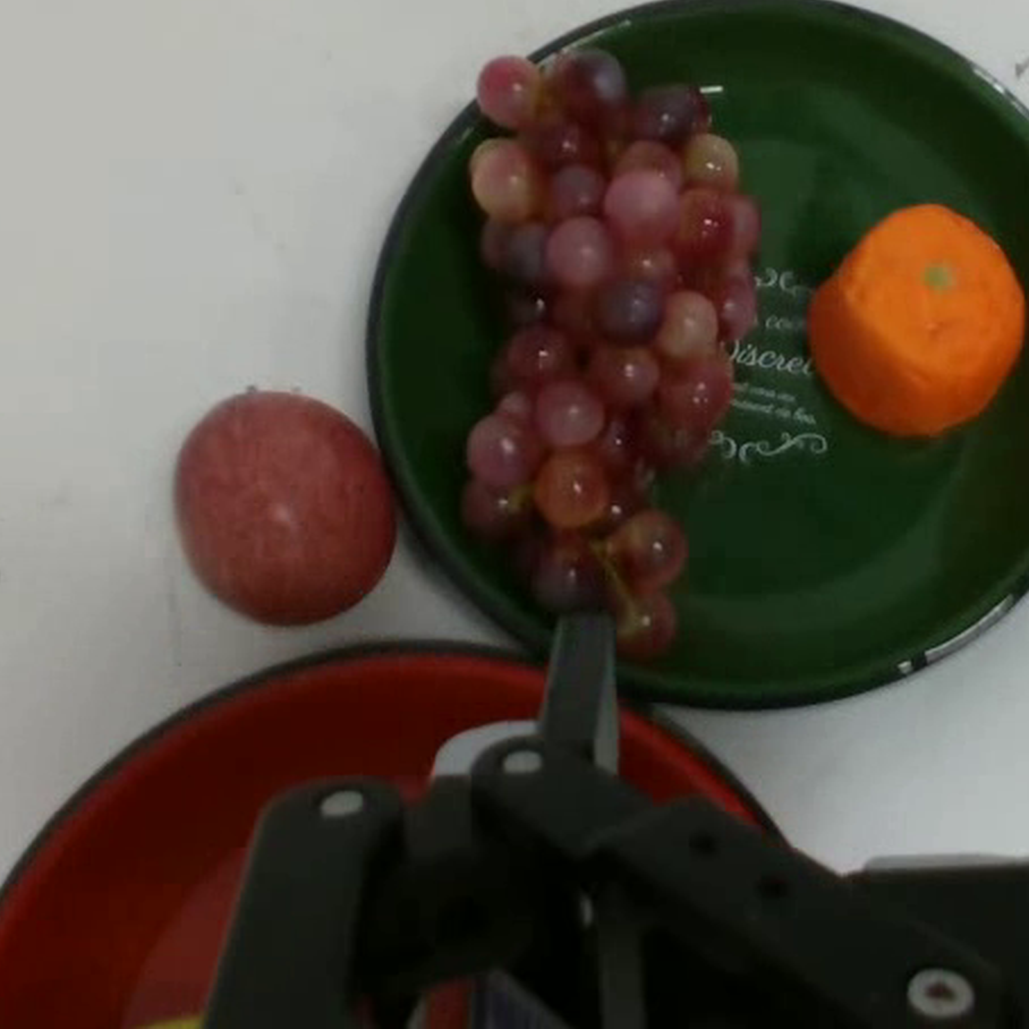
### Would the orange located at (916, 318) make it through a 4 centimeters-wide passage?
No.

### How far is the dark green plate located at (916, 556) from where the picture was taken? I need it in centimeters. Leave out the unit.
41

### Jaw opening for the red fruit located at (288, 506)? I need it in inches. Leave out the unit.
2

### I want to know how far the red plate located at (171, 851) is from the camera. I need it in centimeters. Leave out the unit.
38

